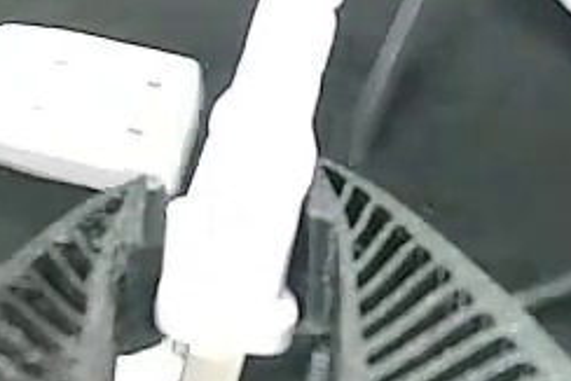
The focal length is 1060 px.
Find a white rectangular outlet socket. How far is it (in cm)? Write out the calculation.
Pixel: (69, 101)
Opposite edges: (53, 178), (82, 34)
Span in the image = √((82 − 53)² + (178 − 34)²) = 147 px
True span ≈ 3.3 cm
Depth = focal length × true span / span in the image = 1060 × 3.3 / 147 = 23.8 cm
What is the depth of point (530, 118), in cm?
26.8
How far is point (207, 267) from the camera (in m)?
0.125
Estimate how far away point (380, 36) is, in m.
0.274
